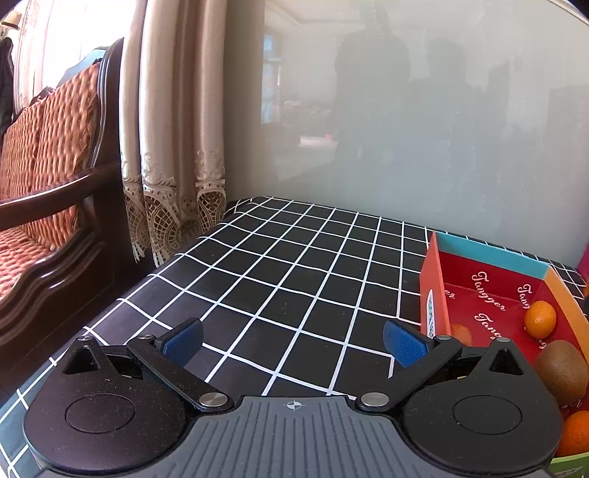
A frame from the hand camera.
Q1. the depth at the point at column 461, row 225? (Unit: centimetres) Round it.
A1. Roughly 43 centimetres.

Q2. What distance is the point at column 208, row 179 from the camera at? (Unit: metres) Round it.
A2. It's roughly 0.49 metres from the lens.

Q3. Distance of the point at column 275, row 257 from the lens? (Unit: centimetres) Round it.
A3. 31 centimetres, roughly.

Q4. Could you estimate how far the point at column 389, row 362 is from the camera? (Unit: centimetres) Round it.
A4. It's about 18 centimetres away.

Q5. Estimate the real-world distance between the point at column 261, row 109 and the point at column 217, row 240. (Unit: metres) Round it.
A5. Best guess: 0.30 metres.

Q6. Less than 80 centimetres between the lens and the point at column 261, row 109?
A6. Yes

